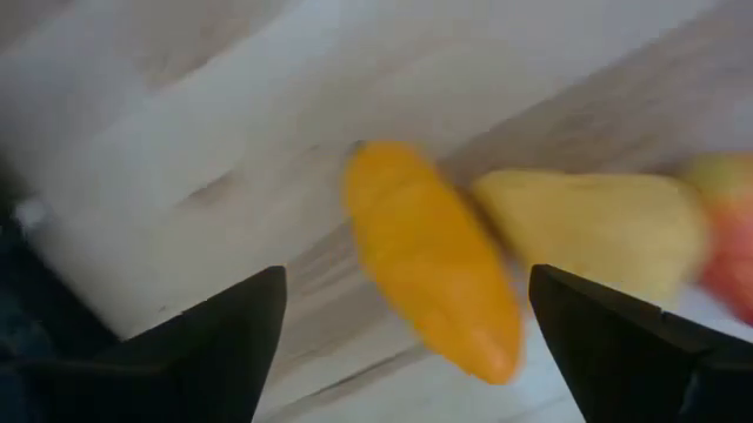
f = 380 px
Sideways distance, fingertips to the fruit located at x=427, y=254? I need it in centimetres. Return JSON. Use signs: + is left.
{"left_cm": -0.8}
